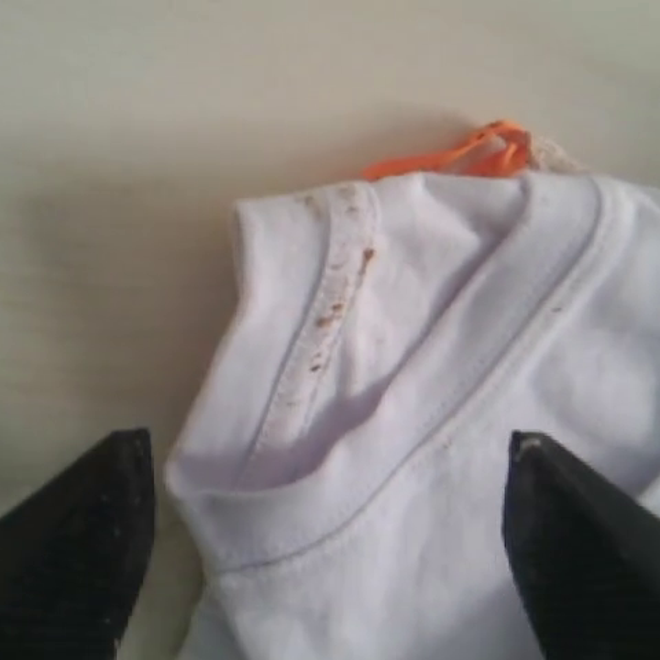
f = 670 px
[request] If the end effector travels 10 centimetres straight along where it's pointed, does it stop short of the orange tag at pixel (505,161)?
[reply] nope
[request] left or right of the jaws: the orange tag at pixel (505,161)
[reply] right
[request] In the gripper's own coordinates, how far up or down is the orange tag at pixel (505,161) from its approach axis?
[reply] 4.7 centimetres up
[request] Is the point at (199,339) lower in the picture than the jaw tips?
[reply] nope
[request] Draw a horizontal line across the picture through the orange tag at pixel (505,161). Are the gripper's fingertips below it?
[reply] yep
